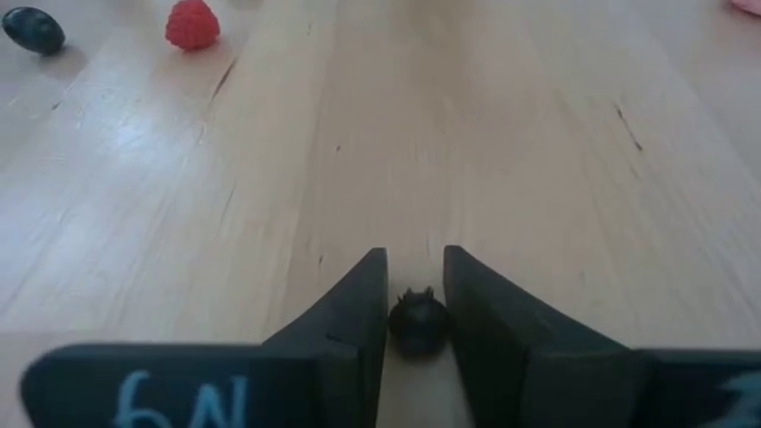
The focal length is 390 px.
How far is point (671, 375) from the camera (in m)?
0.04
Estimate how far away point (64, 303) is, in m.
0.10
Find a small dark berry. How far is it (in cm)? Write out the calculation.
Position in the image: (419, 323)
Edges: (419, 293), (419, 358)
Span in pixels = 358 - 293 = 65 px
True span: about 1.5 cm
Distance = focal length * true span / span in pixels = 390 * 1.5 / 65 = 9.0 cm
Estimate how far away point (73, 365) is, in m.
0.04
